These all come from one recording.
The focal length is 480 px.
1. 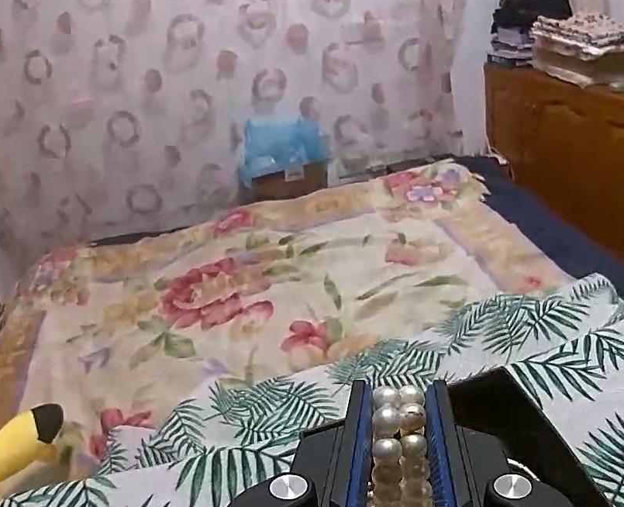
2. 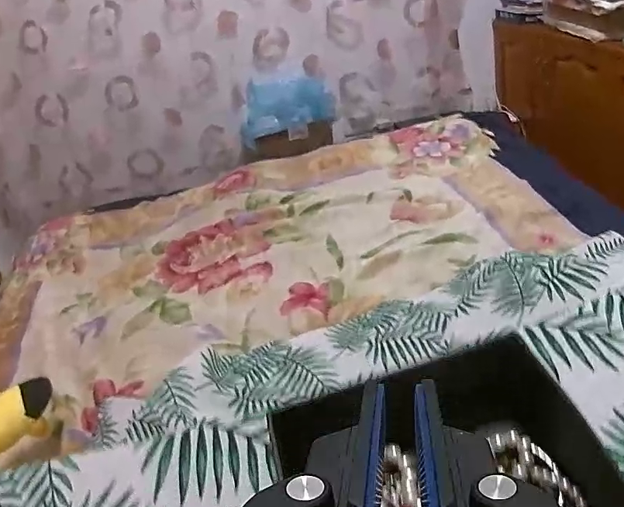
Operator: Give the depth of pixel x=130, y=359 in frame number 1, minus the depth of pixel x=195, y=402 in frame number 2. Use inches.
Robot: 12.0 in
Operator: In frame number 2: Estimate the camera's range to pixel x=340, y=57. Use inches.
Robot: Approximately 73.5 in
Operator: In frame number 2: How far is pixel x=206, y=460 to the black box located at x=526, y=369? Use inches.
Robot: Approximately 7.3 in
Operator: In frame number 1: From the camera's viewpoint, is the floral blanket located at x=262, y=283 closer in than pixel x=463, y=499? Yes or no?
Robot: No
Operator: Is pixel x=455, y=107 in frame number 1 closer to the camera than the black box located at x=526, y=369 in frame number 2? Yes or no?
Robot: No
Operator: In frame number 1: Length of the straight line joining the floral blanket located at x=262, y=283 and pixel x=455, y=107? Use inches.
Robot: Approximately 58.0 in
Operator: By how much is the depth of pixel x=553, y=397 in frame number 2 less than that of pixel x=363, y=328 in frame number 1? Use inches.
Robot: 26.4 in
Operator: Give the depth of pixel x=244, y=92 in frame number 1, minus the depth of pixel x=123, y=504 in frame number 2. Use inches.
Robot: 65.1 in
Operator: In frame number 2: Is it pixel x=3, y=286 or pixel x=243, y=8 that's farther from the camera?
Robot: Pixel x=243, y=8
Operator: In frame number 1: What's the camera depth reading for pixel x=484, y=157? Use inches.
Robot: Approximately 57.5 in
